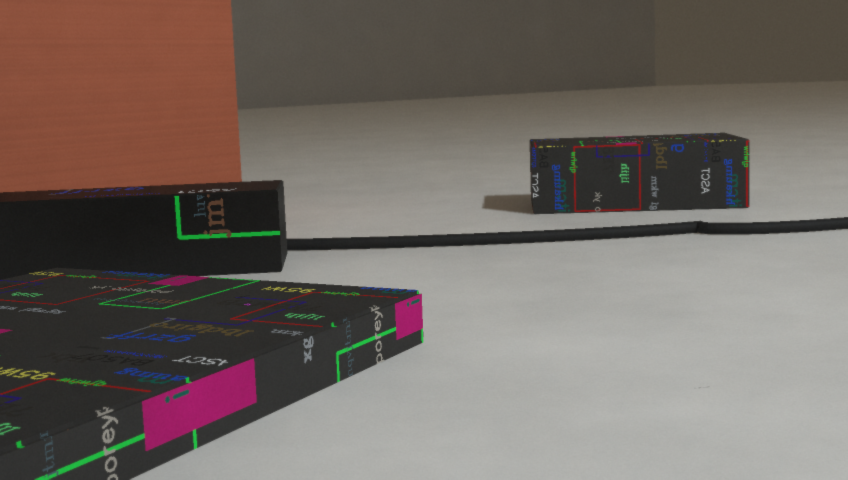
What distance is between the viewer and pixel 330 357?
29.6 centimetres

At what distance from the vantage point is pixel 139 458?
234 mm

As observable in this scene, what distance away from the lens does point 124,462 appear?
0.230 meters

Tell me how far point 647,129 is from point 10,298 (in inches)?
49.37

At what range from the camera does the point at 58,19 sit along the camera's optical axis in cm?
64.9

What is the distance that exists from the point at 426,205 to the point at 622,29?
4.830 m

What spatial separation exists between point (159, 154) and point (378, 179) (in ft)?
0.786

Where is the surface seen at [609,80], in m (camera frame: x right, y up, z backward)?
(0.869, 0.747, -5.306)

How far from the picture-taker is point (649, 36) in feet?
18.070

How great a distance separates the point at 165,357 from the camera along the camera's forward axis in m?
0.267

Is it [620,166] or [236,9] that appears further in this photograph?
[236,9]

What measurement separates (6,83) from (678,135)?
1.282 ft

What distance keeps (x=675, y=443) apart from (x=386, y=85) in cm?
412.4

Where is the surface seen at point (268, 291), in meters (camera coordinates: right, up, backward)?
(-0.048, -0.016, -0.347)

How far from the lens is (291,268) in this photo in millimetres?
488

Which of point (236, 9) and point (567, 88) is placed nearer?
point (236, 9)

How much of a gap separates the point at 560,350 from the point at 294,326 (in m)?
0.079

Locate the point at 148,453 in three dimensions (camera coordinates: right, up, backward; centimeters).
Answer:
(-5.7, -4.4, -23.6)

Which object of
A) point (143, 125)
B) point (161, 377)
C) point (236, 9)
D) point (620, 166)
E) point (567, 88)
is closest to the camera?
point (161, 377)

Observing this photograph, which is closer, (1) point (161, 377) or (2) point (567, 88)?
(1) point (161, 377)

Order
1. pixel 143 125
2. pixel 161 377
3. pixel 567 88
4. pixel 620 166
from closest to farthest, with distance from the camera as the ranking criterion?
1. pixel 161 377
2. pixel 620 166
3. pixel 143 125
4. pixel 567 88

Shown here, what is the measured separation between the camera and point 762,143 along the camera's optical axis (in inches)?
45.61

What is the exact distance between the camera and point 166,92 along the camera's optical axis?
0.710 m
